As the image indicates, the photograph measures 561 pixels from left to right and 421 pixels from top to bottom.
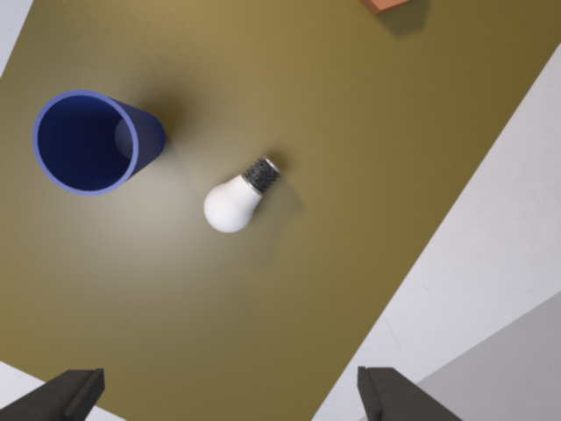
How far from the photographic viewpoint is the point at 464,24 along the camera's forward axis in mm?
356

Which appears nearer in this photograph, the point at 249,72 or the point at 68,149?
the point at 68,149

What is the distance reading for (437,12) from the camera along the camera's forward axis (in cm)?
35.4

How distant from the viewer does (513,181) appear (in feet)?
1.260

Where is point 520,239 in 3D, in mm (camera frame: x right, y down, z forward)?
(221, 26, 395)

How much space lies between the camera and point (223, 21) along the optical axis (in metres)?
0.353

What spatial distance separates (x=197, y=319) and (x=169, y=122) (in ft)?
0.603

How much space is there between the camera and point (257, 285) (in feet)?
1.314

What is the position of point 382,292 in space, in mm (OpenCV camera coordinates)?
(96, 77, 404)

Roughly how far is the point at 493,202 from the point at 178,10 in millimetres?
320

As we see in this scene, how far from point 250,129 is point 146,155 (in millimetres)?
104

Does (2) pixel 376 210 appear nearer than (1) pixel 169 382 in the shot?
Yes

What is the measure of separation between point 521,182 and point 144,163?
1.058ft

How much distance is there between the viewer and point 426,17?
355mm

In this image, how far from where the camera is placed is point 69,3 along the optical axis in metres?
0.349

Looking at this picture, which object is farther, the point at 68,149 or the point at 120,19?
the point at 120,19

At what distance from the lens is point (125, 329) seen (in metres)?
0.408
